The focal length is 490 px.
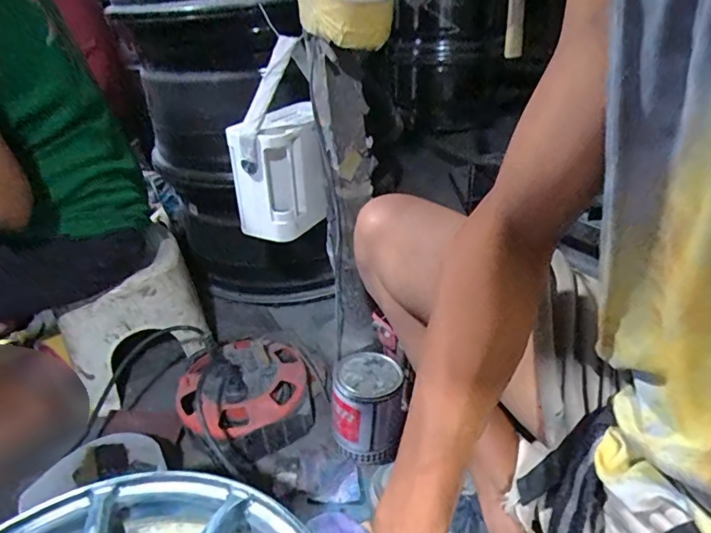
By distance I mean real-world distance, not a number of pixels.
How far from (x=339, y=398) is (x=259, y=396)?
0.137 m

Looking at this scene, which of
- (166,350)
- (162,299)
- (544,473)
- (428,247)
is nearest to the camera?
(544,473)

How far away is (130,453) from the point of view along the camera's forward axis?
68.6 centimetres

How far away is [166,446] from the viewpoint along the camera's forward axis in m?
0.717

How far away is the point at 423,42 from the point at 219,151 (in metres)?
1.050

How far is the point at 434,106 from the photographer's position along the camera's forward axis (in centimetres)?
173.2

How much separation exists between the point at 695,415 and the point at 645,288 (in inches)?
3.09

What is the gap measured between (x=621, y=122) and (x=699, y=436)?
185 millimetres

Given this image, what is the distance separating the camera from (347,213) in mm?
745

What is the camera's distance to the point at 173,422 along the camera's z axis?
761 mm

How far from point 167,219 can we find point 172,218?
0.039 feet

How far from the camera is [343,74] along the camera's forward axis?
0.649 metres

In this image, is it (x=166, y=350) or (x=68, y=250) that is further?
(x=166, y=350)

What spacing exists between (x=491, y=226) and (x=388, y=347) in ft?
1.521

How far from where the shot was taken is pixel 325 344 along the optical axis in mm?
866

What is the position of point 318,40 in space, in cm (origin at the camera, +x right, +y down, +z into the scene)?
(-4.7, -28.6, 62.3)

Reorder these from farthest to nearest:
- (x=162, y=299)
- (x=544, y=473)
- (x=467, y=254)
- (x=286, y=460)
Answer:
(x=162, y=299) → (x=286, y=460) → (x=544, y=473) → (x=467, y=254)

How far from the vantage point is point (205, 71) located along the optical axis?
2.607 feet

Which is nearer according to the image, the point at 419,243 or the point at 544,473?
the point at 544,473

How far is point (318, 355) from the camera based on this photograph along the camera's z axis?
0.854m

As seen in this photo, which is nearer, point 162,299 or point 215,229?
point 162,299

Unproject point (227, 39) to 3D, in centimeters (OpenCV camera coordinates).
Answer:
(-19.5, -34.4, 74.4)

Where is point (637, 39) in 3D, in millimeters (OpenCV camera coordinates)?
(131, -106, 228)
